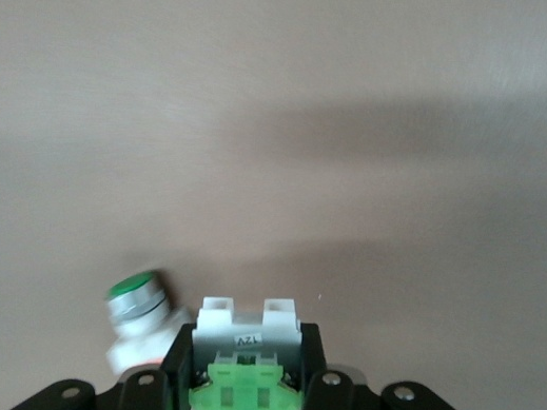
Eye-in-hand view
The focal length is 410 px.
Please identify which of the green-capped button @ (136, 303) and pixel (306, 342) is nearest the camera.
Closer: pixel (306, 342)

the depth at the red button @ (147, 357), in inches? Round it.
Estimated at 9 inches.

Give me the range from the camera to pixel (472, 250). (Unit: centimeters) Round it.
Pixel (472, 250) sits about 23 centimeters away.

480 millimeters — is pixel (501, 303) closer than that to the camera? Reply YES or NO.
YES.

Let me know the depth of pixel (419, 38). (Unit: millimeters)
I'd estimate 208 millimeters.

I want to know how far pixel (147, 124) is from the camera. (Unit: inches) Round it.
It's about 9 inches away.

